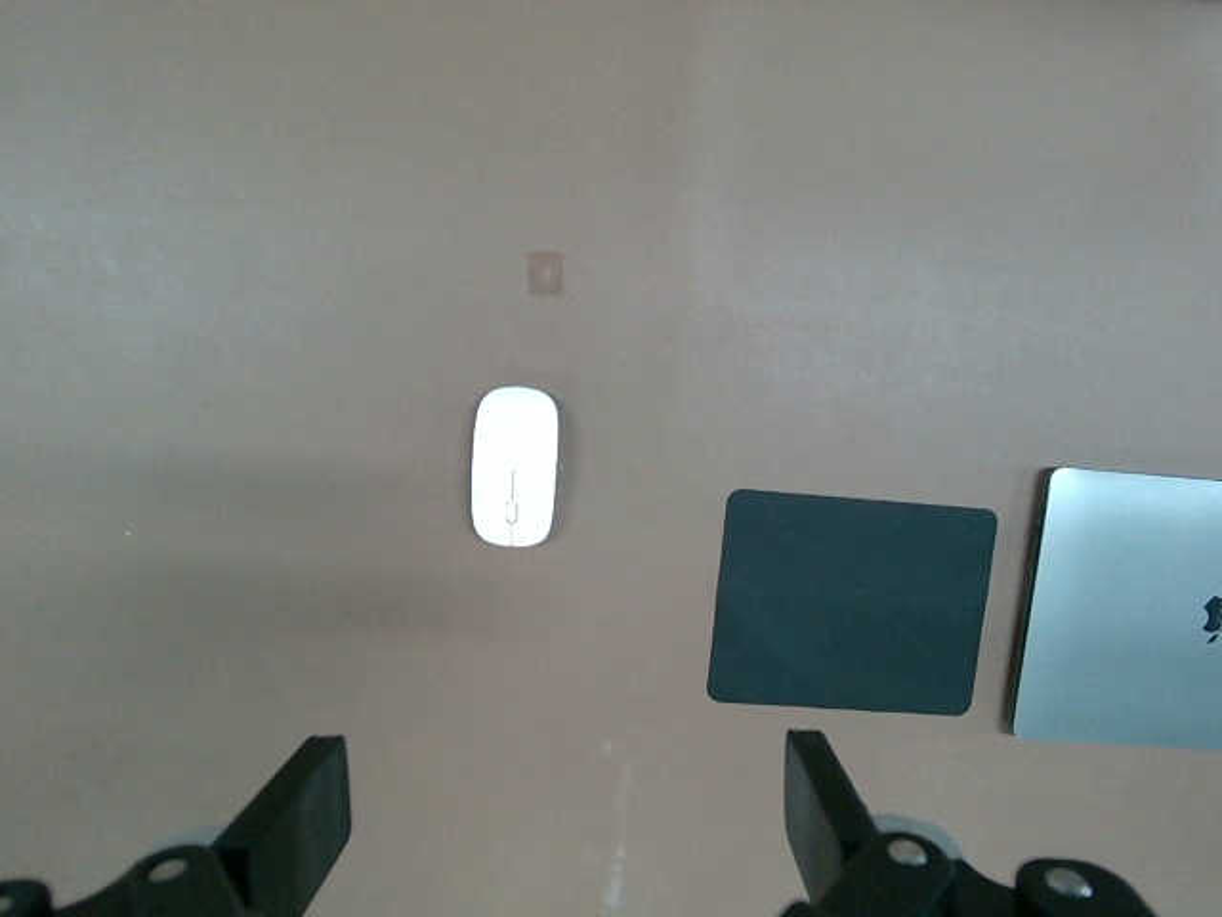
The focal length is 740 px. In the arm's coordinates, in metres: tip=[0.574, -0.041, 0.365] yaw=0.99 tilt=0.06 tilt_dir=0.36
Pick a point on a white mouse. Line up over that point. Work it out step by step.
White mouse: at (516, 449)
Spot straight below the gripper: (578, 490)
Gap right in the image ~ -0.043 m
Gap up in the image ~ 0.031 m
Image right, in the arm's axes = (cos(yaw), sin(yaw)) = (cos(0.99), sin(0.99)) = (0.549, 0.836)
Image up, in the arm's axes = (-sin(yaw), cos(yaw)) = (-0.836, 0.549)
Move = gap right * image right + gap up * image up = -0.043 * (0.549, 0.836) + 0.031 * (-0.836, 0.549) = (-0.050, -0.019) m
Target = tip + move = (0.574, -0.041) + (-0.050, -0.019) = (0.524, -0.060) m
Distance to move = sqrt((-0.050)**2 + (-0.019)**2) = 0.053 m
Lined up before moving (within 0.02 m)? 0.053 >= 0.02, so no
